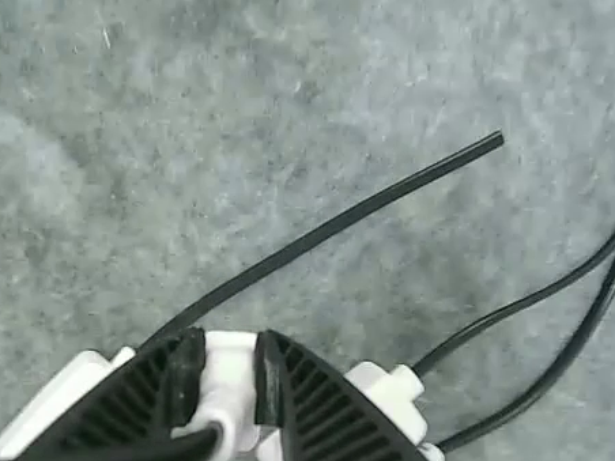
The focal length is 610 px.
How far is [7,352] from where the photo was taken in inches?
6.64

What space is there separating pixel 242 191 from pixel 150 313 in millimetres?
46

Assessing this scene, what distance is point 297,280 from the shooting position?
0.630ft

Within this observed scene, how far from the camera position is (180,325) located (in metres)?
0.181

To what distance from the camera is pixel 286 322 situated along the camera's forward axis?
193mm

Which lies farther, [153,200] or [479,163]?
[479,163]

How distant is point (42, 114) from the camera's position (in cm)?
16.4

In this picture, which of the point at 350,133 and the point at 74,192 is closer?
the point at 74,192

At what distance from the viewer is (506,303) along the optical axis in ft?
0.710

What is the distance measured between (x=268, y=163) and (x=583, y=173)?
4.41 inches

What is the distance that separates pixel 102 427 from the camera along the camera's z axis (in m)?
0.097

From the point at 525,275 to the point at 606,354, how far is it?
48 mm

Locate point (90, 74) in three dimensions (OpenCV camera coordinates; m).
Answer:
(-0.059, -0.043, 0.167)

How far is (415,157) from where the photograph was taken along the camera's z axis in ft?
0.653

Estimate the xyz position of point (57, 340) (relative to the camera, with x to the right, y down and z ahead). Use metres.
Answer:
(-0.072, 0.032, 0.172)

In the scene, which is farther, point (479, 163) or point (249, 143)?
point (479, 163)

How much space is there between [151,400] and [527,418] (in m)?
0.163

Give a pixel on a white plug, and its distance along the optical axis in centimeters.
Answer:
(234, 399), 11.5 centimeters
